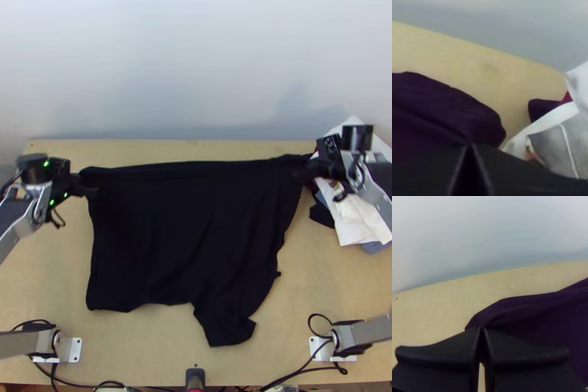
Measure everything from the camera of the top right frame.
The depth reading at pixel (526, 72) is 0.365 m.
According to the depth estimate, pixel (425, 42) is 0.356 m from the camera.
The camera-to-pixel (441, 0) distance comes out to 0.370 m.
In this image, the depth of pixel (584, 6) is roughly 0.329 m.
